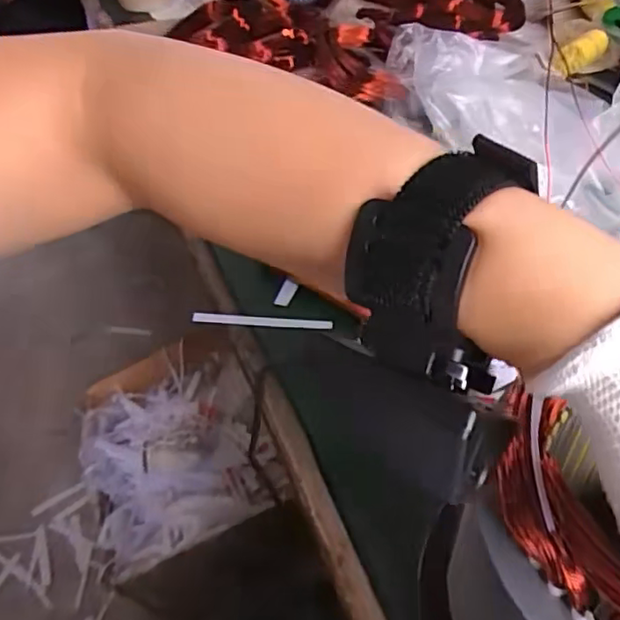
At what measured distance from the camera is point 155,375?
4.020 feet

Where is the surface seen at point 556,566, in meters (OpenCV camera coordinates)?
(0.091, 0.094, 0.228)

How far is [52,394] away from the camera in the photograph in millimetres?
1545

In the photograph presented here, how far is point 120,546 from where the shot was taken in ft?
3.297

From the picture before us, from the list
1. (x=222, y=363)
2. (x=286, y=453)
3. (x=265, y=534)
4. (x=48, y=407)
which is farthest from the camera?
(x=48, y=407)

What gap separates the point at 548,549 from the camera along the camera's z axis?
23.1 cm

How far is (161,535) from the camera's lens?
3.300 feet

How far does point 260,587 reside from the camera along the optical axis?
1036mm

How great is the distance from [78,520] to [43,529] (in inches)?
2.63

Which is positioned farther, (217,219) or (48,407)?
(48,407)

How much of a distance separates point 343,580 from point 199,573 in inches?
28.71

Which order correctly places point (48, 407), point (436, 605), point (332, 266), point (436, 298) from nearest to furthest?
point (436, 298), point (332, 266), point (436, 605), point (48, 407)

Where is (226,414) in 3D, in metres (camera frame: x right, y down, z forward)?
(-0.144, 0.183, 1.168)

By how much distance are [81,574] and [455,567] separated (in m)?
1.120

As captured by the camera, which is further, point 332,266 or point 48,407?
point 48,407

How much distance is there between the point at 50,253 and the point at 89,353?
328 mm

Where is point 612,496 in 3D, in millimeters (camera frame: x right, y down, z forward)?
(72, 44, 145)

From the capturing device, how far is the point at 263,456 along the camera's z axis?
1088mm

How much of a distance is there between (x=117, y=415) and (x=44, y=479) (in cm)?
38.5

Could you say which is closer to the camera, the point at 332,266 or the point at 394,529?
the point at 332,266

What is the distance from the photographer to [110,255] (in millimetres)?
1697

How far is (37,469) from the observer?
4.818 ft

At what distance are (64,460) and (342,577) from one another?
1222mm
